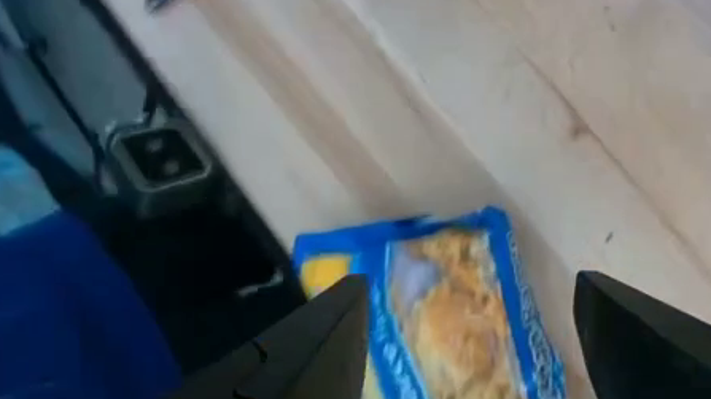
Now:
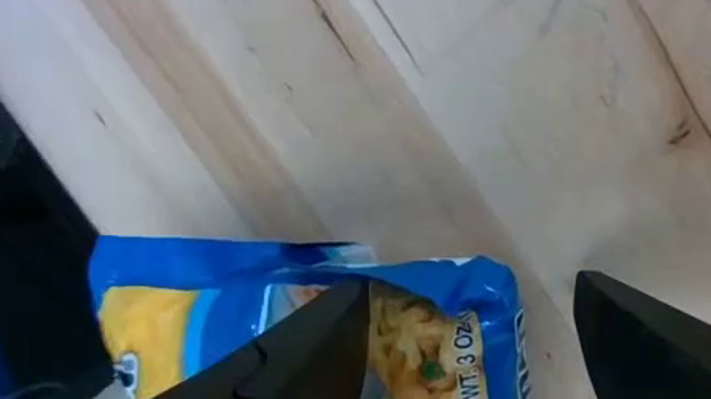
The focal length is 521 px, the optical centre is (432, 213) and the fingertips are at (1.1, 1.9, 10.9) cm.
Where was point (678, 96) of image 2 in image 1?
[571, 113]
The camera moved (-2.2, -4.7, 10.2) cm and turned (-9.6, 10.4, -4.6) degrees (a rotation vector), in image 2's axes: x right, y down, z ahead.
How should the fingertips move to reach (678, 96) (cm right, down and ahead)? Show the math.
Match in image 1: (571, 113)
Lens distortion: small
Without the rotation = (571, 113) rotated by (9.6, -10.4, 4.6) degrees = (488, 32)
Parallax in x = 488 - 678 = -190 px
Pixels from centre = 488 - 432 = 56 px
Depth = (focal length * move right - pixels from centre * move ahead) / parallax = (521 * (-2.2) - 56 * 10.2) / (-190) = (-1146.2 - 571.2) / (-190) = -1717.4 / (-190) = 9.0 cm
Right of the camera = (x - centre x) * depth / focal length = (678 - 432) * 9.0 / 521 = 4.2 cm
Down from the camera = (y - centre y) * depth / focal length = (96 - 213) * 9.0 / 521 = -2.0 cm
From the fingertips = (right, down, depth) - fingertips = (4.2, -2.0, 9.0) - (1.1, 1.9, 10.9) = (3.1, -3.9, -1.9) cm
If I closed now, would that point be between the fingertips? no
